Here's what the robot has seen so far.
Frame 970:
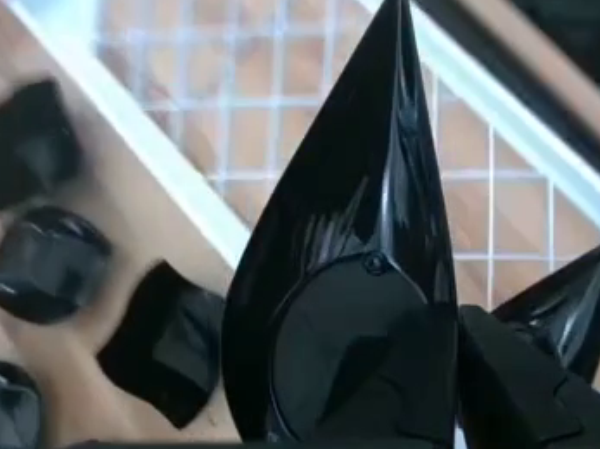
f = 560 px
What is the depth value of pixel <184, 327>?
Roughly 39.6 centimeters from the viewpoint.
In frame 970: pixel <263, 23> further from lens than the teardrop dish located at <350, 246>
yes
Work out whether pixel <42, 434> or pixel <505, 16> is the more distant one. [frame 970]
Pixel <42, 434> sits farther back.
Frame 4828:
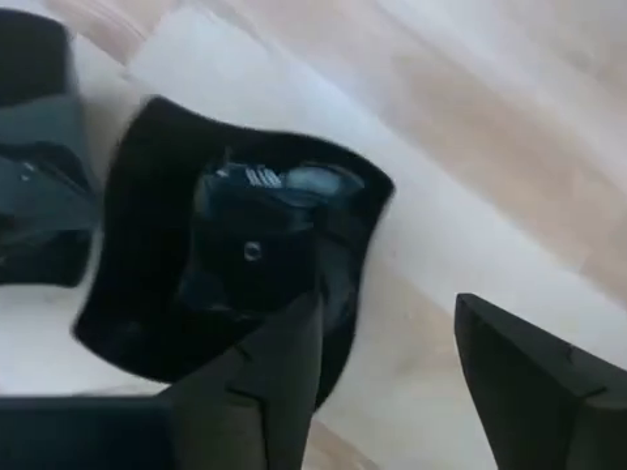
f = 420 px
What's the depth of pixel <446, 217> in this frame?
Close to 16.3 centimeters.
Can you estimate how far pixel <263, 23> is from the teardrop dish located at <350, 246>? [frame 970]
That's roughly 18.5 centimeters.
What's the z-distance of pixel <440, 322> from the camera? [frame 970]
Estimated at 9.2 centimeters.
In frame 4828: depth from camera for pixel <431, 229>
It's 16.3 centimeters away.
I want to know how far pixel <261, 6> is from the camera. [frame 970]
Depth: 27.3 centimeters.
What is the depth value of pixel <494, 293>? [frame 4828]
Estimated at 16.3 centimeters.
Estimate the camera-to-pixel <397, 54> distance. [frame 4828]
The camera is 16.0 centimeters from pixel <397, 54>.
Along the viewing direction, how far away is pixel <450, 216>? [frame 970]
Approximately 22.1 centimeters.
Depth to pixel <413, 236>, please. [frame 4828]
It's 16.4 centimeters away.
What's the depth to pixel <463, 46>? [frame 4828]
Close to 15.8 centimeters.
